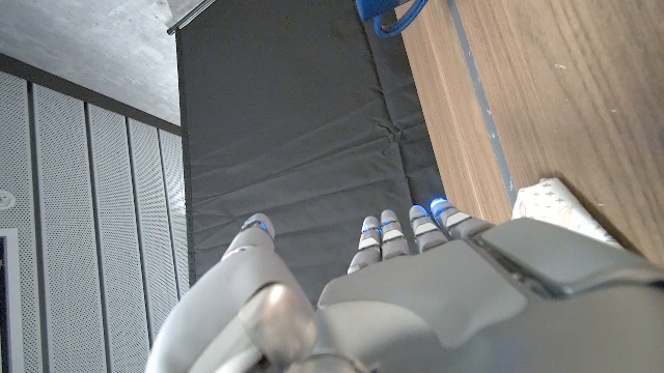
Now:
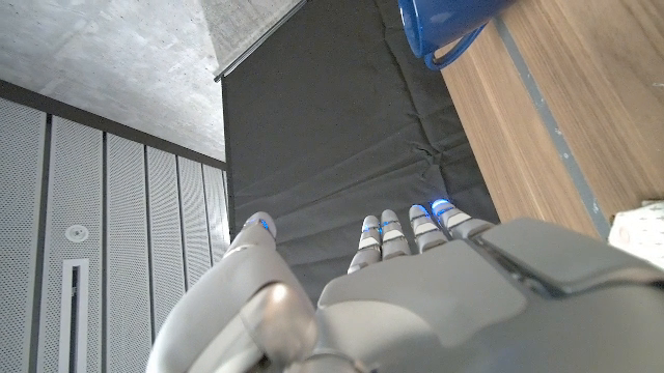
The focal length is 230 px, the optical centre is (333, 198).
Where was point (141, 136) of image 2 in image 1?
[79, 91]
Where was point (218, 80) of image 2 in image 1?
[172, 32]
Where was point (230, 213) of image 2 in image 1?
[187, 184]
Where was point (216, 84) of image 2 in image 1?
[169, 37]
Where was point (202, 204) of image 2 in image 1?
[159, 173]
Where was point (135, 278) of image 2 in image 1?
[79, 249]
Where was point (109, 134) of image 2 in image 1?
[36, 85]
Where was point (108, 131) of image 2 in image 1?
[34, 81]
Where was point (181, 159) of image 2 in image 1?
[132, 121]
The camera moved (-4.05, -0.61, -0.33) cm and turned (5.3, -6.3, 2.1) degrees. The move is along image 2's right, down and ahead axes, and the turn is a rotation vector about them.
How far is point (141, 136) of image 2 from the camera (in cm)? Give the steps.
In image 1: (79, 91)
Lens distortion: small, but non-square pixels can throw off triangulation
Estimated depth ~ 141.5 cm
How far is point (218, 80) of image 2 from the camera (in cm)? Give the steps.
In image 1: (172, 32)
Lens distortion: small, but non-square pixels can throw off triangulation
Estimated depth ~ 119.2 cm
